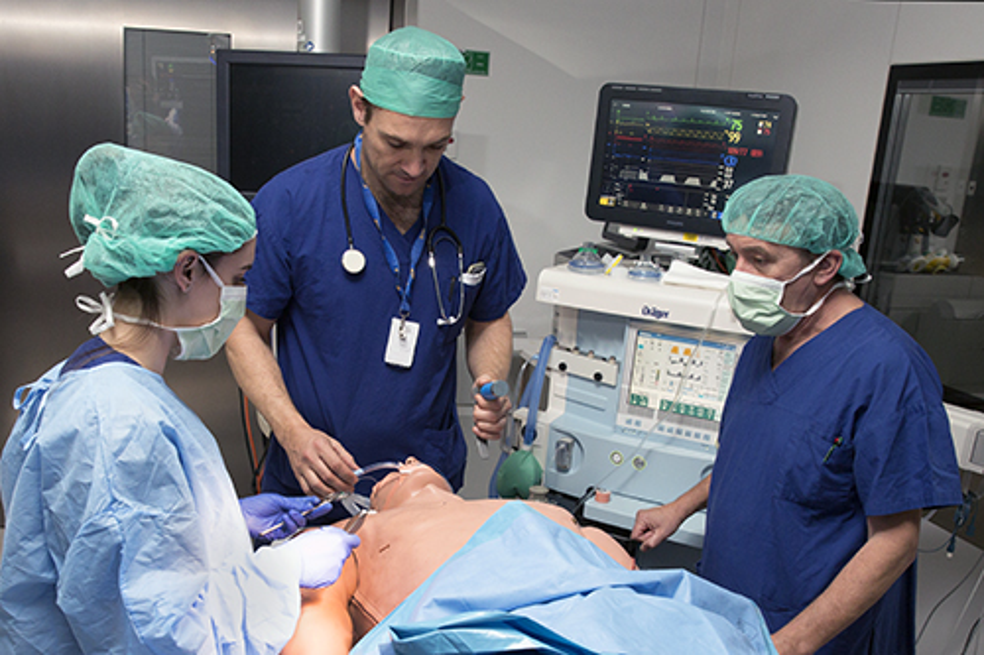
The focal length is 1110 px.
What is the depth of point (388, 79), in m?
2.063
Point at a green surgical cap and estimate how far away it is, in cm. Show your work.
Location: (150, 213)
Endpoints: (69, 207), (254, 219)
Size in the image = √((254 − 69)² + (219 − 207)²) = 185 px
True size ≈ 27.1 cm
Distance from the camera = focal length × true size ÷ size in the image = 1110 × 27.1 ÷ 185 = 162.6 cm
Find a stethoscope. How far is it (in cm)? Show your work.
Location: (431, 242)
Endpoints: (341, 191), (463, 288)
Size in the image = √((463 − 341)² + (288 − 191)²) = 156 px
True size ≈ 30.0 cm
Distance from the camera = focal length × true size ÷ size in the image = 1110 × 30.0 ÷ 156 = 213.5 cm
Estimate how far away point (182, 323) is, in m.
1.679
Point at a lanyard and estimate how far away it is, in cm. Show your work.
Location: (386, 242)
Endpoints: (361, 132), (408, 315)
Size in the image = √((408 − 361)² + (315 − 132)²) = 189 px
True size ≈ 37.2 cm
Distance from the camera = focal length × true size ÷ size in the image = 1110 × 37.2 ÷ 189 = 218.5 cm
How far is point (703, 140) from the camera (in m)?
2.622
